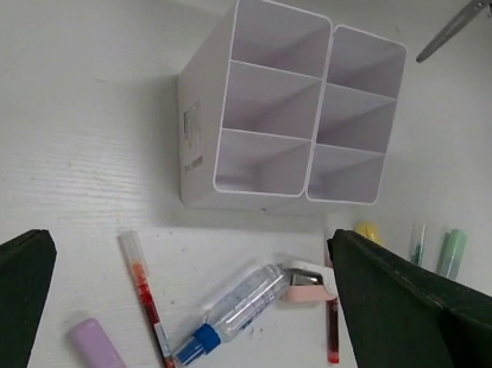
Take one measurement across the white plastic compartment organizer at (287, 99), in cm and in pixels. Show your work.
Actual size ≈ 21.5 cm
Edge pixels: (178, 92), (389, 134)
Size in the image = √((389 - 178)² + (134 - 92)²) = 215 px
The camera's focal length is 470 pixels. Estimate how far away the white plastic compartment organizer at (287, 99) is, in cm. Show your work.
Depth = focal length × actual size / size in the image = 470 × 21.5 / 215 = 47.0 cm
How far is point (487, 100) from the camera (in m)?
0.74
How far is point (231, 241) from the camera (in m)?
0.46
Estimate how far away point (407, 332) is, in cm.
9.5
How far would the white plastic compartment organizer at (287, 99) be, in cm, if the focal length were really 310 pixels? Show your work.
Depth = focal length × actual size / size in the image = 310 × 21.5 / 215 = 31.0 cm
